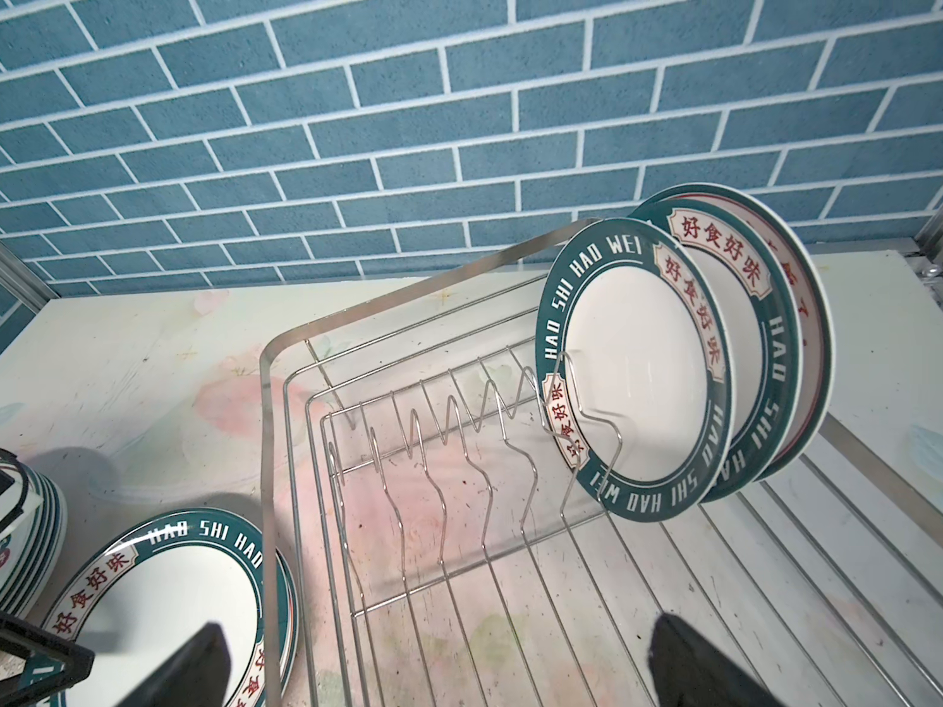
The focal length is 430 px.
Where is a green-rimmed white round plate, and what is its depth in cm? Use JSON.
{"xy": [632, 351], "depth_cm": 27.8}
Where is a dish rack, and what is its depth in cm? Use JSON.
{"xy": [485, 596], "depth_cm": 31.4}
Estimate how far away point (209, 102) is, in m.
0.45
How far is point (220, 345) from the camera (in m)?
0.54
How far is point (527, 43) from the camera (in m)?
0.37
